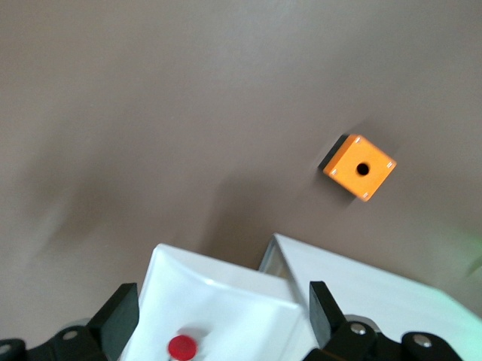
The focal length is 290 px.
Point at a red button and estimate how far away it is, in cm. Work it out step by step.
Position in the image: (183, 346)
Endpoints: (168, 347), (196, 347)
Apparent span = 196 − 168 = 28 px
Real span ≈ 3.6 cm
Distance from the camera = focal length × real span ÷ apparent span = 290 × 3.6 ÷ 28 = 37.3 cm
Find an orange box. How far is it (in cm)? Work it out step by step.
Position in the image: (354, 163)
Endpoints: (343, 185), (373, 144)
Apparent span = √((373 − 343)² + (185 − 144)²) = 51 px
Real span ≈ 7.5 cm
Distance from the camera = focal length × real span ÷ apparent span = 290 × 7.5 ÷ 51 = 42.6 cm
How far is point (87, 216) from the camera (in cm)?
50.6
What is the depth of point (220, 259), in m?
0.533
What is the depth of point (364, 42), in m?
0.463
